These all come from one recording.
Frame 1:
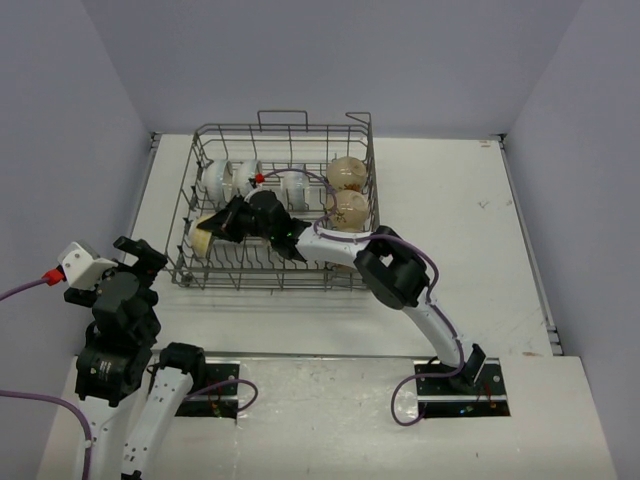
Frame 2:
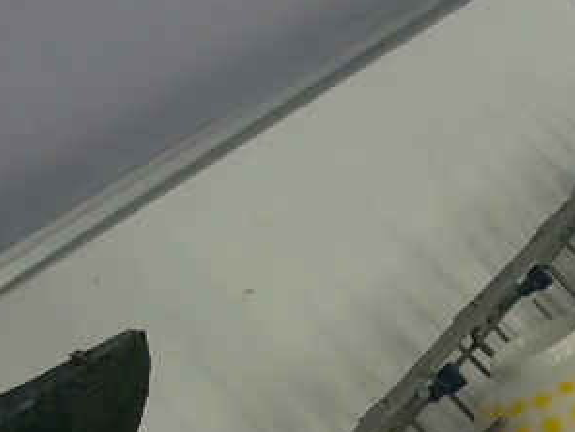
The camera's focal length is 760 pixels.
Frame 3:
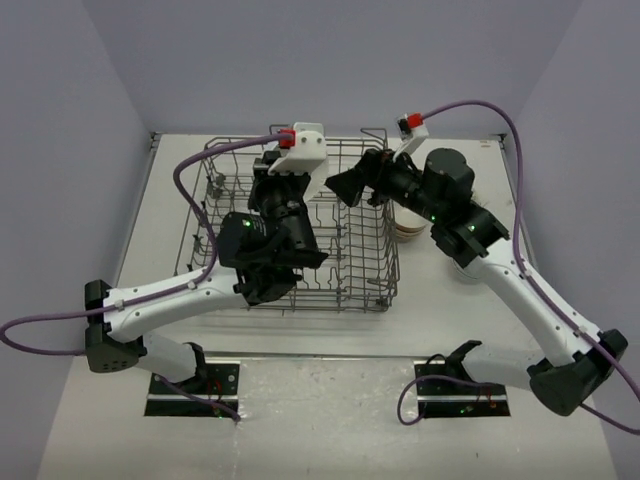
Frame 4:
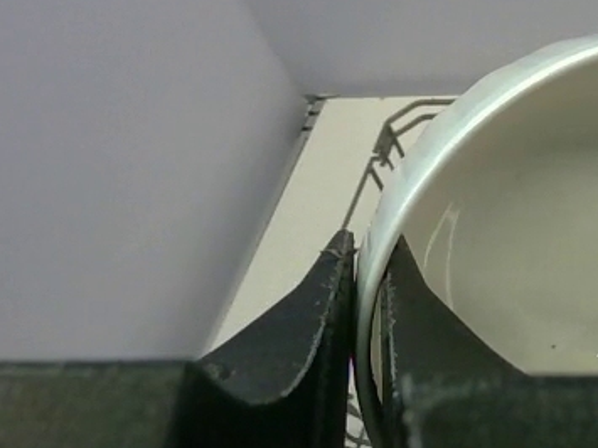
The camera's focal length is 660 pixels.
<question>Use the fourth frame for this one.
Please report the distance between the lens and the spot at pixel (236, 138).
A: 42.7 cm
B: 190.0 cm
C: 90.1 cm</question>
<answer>C</answer>
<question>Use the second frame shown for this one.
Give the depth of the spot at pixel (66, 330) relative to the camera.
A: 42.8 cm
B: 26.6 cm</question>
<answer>A</answer>
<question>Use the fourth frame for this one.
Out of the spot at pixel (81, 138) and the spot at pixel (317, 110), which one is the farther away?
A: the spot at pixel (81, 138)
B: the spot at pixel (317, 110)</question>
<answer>B</answer>
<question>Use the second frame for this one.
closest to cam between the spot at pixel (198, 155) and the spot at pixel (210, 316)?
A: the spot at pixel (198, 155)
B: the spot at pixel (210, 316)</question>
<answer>B</answer>
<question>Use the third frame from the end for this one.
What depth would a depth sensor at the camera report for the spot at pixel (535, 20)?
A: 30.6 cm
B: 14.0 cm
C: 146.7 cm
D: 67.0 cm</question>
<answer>D</answer>
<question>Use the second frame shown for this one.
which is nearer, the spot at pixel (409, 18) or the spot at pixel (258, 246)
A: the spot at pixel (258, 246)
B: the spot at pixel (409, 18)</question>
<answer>A</answer>
